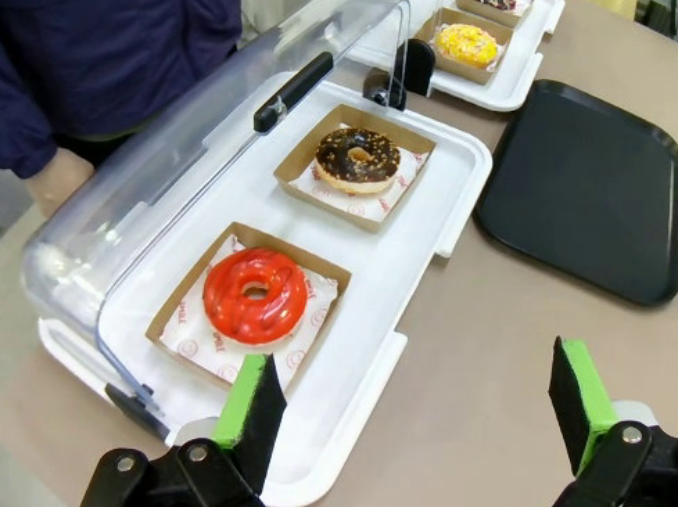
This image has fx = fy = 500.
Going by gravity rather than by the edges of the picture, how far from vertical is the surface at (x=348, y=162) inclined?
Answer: 80 degrees
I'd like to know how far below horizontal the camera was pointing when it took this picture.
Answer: 56 degrees
